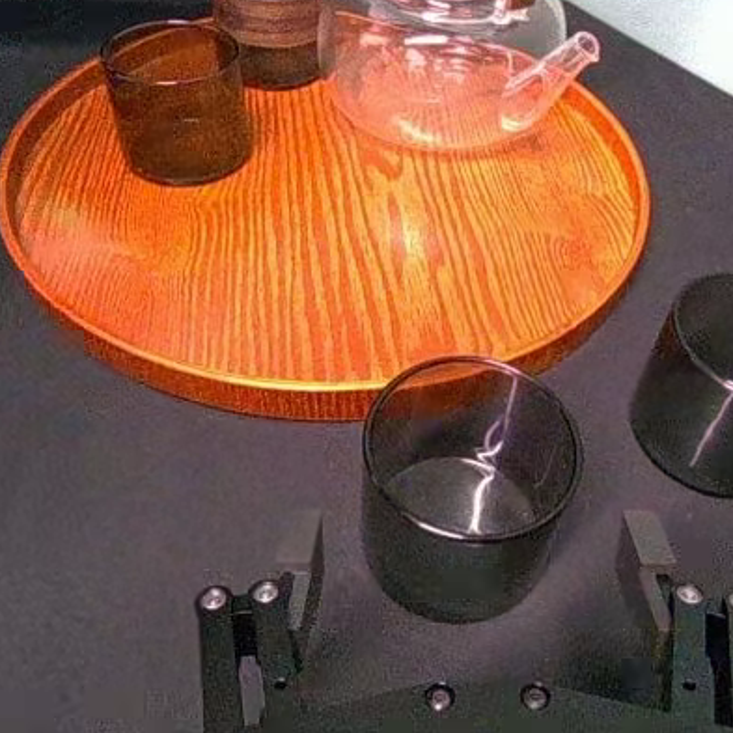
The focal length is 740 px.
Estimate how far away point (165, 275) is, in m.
0.331
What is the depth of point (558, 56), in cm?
36.0
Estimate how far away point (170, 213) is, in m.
0.362
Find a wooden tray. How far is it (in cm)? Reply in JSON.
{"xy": [349, 263], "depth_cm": 34.8}
